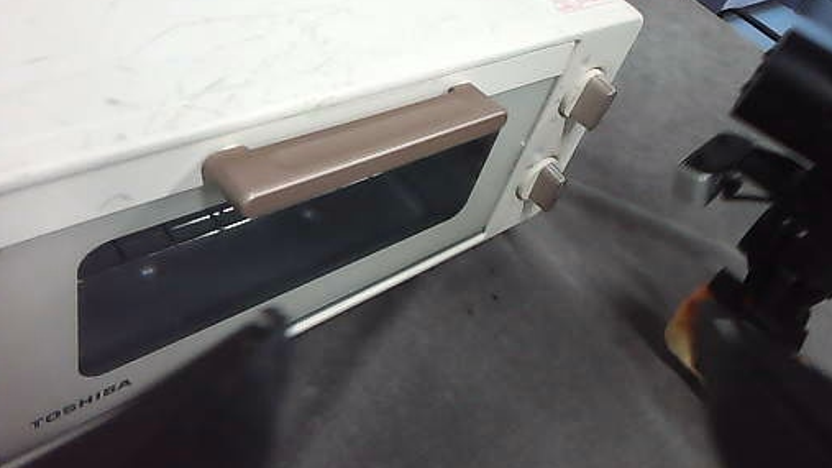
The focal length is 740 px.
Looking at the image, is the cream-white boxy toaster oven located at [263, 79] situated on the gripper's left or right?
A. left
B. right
A

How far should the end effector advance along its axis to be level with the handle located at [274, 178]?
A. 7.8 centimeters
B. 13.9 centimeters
B

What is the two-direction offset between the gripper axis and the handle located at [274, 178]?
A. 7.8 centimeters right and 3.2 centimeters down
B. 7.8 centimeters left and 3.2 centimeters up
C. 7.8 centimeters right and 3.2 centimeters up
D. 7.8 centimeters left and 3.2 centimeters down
D

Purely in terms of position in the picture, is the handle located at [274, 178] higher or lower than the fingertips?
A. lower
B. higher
B

